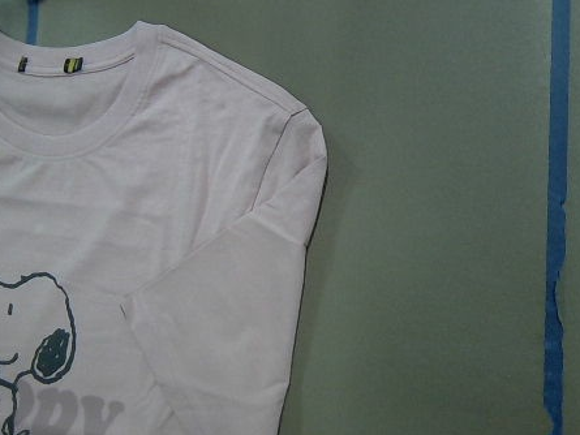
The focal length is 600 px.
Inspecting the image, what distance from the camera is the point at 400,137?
375mm

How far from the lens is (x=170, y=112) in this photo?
44.1 centimetres

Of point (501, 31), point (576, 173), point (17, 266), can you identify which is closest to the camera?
point (576, 173)

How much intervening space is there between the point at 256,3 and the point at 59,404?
31.7 centimetres

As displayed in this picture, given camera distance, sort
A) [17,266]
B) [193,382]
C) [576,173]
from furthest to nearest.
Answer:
[17,266], [193,382], [576,173]

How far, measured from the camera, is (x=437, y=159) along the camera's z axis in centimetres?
36.4

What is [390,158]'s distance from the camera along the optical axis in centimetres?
37.6

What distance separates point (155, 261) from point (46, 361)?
0.114 m

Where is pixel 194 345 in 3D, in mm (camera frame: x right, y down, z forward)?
(-62, 84, 401)

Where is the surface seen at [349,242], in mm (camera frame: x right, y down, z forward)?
(38, 16, 378)

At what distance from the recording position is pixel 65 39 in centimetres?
48.7

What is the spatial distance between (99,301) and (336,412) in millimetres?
190

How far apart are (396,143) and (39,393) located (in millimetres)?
311

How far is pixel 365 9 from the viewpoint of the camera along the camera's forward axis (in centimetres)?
39.6

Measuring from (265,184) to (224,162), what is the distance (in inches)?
1.39

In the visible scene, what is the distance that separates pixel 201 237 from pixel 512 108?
21.8 centimetres

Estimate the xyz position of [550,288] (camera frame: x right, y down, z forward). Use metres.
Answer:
(0.146, 0.040, 0.330)

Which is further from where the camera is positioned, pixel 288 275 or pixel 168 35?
pixel 168 35

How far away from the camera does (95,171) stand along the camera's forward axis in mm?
458

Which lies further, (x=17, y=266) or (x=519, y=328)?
(x=17, y=266)

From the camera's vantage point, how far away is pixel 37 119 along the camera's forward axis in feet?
1.591

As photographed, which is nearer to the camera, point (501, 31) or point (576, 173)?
point (576, 173)

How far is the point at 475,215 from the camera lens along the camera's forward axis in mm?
351
